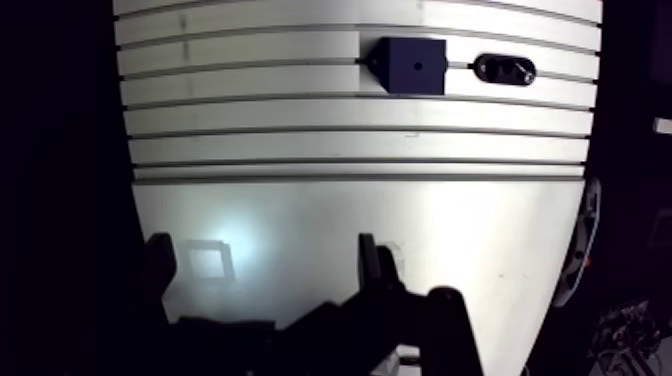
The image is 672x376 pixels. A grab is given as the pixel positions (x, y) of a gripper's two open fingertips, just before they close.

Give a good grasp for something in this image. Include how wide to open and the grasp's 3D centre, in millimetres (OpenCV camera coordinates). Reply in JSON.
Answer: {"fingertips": [[404, 98], [405, 32]], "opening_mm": 90, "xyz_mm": [98, -178, 487]}

